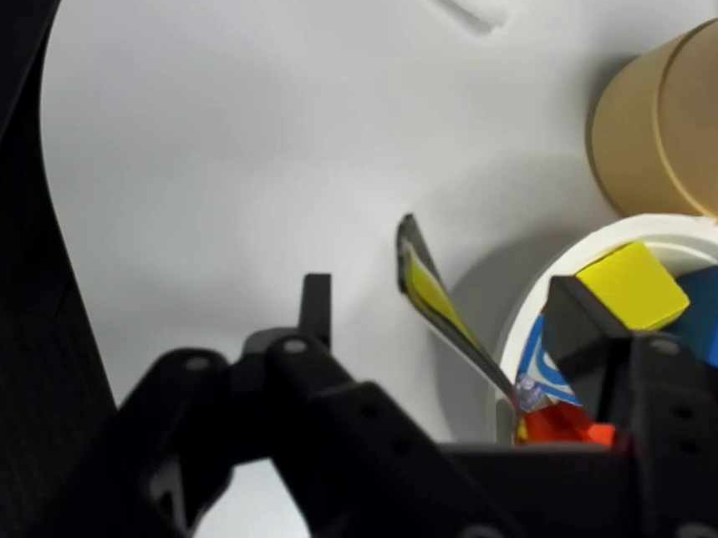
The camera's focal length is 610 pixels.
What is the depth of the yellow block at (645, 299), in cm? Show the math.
Actual span ~ 3.3 cm
Opposite edges: (606, 255), (667, 324)
Apparent span = sqrt((667 - 606)**2 + (324 - 255)**2) = 92 px
Distance = focal length * actual span / apparent span = 610 * 3.3 / 92 = 21.9 cm
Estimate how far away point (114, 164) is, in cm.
25.7
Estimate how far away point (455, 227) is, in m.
0.288
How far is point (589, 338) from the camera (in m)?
0.139
